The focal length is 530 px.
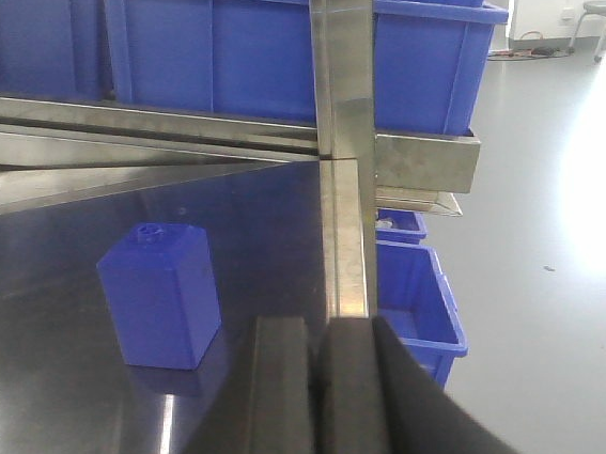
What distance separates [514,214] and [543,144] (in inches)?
29.67

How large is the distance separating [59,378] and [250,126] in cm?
39.3

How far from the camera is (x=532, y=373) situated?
117.9cm

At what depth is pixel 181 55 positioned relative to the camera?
0.627m

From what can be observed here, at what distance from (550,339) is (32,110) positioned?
1.173 metres

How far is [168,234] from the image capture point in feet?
0.967

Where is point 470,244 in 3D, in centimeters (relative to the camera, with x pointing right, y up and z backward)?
(53.8, -5.5, -167.5)

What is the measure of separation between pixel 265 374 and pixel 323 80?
19.75 inches

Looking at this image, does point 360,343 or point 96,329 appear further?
point 96,329

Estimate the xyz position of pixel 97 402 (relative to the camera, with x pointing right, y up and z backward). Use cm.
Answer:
(-10.9, -9.3, -28.8)

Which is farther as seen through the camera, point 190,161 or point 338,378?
point 190,161

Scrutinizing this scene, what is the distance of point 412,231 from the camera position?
1.288 metres

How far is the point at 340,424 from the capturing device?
8.4 cm

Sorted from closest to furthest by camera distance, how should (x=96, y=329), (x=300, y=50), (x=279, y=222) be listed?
(x=96, y=329) → (x=279, y=222) → (x=300, y=50)

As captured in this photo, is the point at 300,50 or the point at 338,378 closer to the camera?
the point at 338,378

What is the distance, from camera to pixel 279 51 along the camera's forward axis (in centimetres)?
61.5

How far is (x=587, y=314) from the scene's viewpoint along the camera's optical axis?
52.34 inches

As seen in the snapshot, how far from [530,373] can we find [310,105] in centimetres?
87.7

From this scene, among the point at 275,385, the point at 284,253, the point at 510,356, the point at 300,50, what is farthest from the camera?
the point at 510,356

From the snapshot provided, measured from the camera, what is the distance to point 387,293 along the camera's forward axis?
1.311 m

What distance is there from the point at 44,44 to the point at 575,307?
1.315 meters

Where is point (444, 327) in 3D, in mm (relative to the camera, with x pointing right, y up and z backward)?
(298, -212, -1111)

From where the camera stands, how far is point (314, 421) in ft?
0.285
